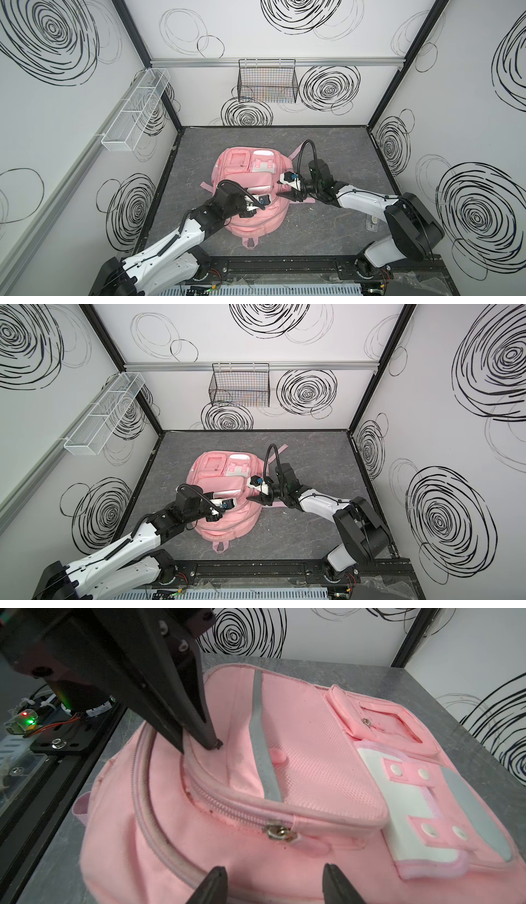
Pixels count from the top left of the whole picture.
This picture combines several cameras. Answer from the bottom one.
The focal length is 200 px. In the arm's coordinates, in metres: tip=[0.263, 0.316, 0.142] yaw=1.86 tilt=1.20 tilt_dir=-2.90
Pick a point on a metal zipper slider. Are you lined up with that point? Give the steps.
Metal zipper slider: pixel (277, 832)
Going straight down, the gripper lands at: (268, 880)
Gap right in the picture ≈ 0.003 m
Gap up in the picture ≈ 0.017 m
Picture right, in the arm's axes = (cos(yaw), sin(yaw)) = (cos(1.86), sin(1.86)) = (-0.285, 0.958)
Picture up, in the arm's axes = (-sin(yaw), cos(yaw)) = (-0.958, -0.285)
Move = gap right * picture right + gap up * picture up = 0.003 * (-0.285, 0.958) + 0.017 * (-0.958, -0.285) = (-0.017, -0.002) m
Target = tip + move = (0.263, 0.316) + (-0.017, -0.002) = (0.246, 0.314) m
Length of the move = sqrt((-0.017)^2 + (-0.002)^2) = 0.017 m
Lined up (within 0.02 m)? 0.017 < 0.02, so yes
